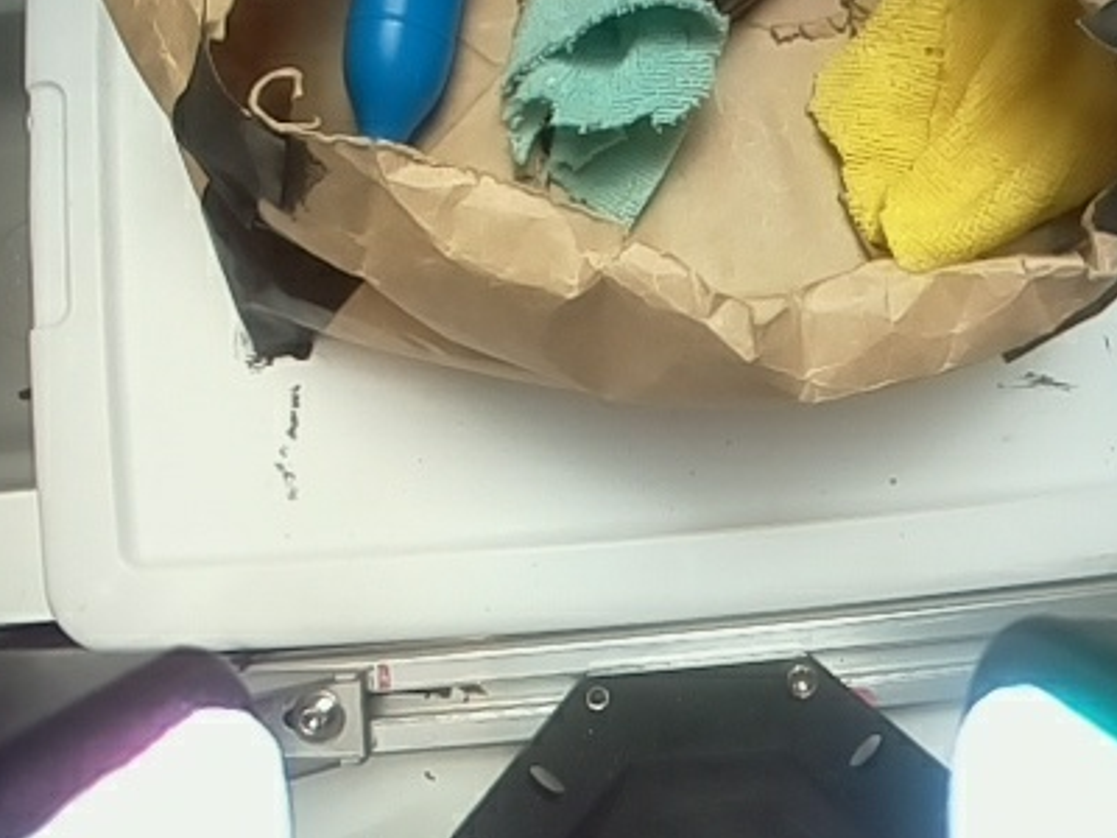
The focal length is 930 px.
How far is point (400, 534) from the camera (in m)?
0.28
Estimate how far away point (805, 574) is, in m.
0.28
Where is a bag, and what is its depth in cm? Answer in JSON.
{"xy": [579, 269], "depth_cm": 17.9}
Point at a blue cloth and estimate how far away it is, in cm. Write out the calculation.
Position in the image: (618, 74)
Opposite edges: (518, 28), (684, 120)
Size in the image = √((684 - 518)² + (120 - 28)²) = 190 px
Physical size ≈ 5.6 cm
Distance = focal length · physical size / size in the image = 930 · 5.6 / 190 = 27.4 cm
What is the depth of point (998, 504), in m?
0.28
